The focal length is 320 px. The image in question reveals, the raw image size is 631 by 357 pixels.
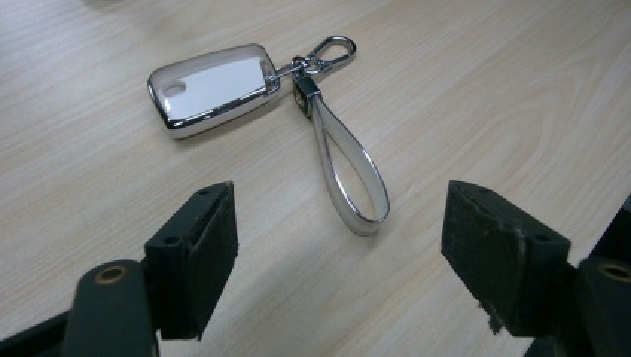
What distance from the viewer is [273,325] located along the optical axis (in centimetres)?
12.8

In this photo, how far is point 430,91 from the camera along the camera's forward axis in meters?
0.198

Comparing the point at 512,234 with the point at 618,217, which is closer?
the point at 512,234

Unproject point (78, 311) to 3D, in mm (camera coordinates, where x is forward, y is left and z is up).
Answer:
(54, 40, -23)

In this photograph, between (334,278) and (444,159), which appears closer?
(334,278)

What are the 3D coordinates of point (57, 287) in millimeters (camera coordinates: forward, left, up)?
(128, 103, -43)

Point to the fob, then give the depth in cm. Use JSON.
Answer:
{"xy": [212, 88], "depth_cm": 16.5}

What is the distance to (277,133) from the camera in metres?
0.173

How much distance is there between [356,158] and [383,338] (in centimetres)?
8.3

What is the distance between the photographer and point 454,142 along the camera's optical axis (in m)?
0.181

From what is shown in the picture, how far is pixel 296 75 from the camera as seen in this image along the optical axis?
18.1 cm

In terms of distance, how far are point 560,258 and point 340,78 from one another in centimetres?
15.8

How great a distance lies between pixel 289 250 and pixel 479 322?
0.283ft

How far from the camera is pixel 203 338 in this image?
0.124 meters

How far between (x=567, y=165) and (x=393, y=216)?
0.361 ft

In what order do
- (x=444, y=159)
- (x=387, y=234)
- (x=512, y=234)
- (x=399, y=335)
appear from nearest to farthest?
1. (x=512, y=234)
2. (x=399, y=335)
3. (x=387, y=234)
4. (x=444, y=159)

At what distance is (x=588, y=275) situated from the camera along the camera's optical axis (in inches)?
2.31

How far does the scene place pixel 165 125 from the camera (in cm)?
15.5
